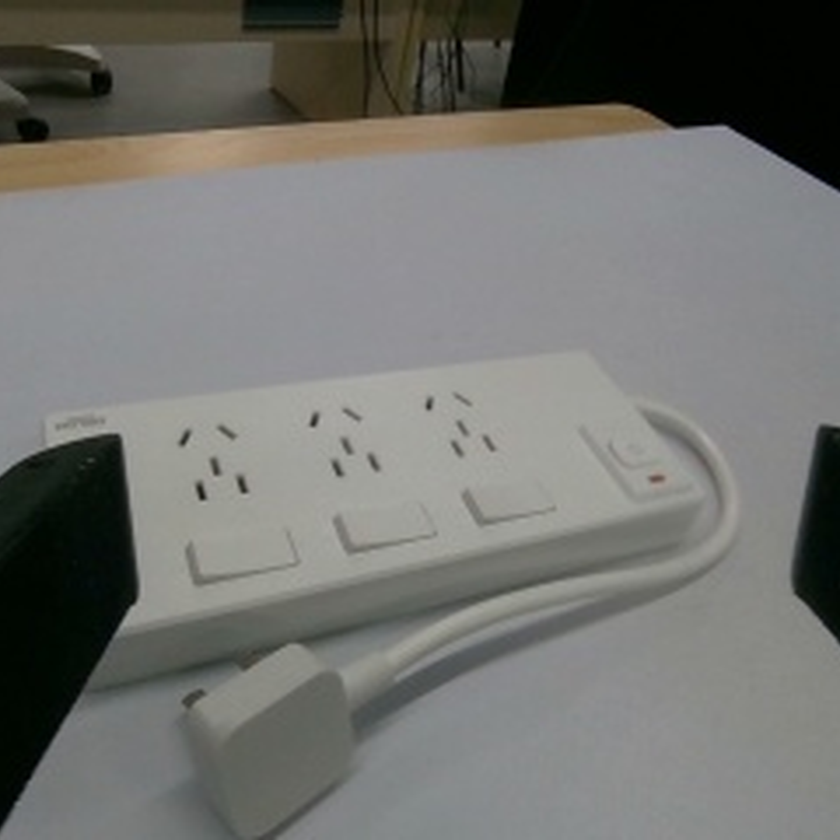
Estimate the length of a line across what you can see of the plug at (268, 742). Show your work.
Physical span ≈ 3.8 cm
Endpoints: (200, 783), (344, 698)
Span in pixels = √((344 − 200)² + (783 − 698)²) = 167 px
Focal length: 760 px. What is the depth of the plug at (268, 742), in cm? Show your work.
Depth = focal length × physical span ÷ span in pixels = 760 × 3.8 ÷ 167 = 17.3 cm
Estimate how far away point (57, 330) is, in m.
0.309
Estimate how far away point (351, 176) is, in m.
0.459
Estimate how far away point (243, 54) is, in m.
2.254
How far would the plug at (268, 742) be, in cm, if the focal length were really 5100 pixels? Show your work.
Depth = focal length × physical span ÷ span in pixels = 5100 × 3.8 ÷ 167 = 116.0 cm
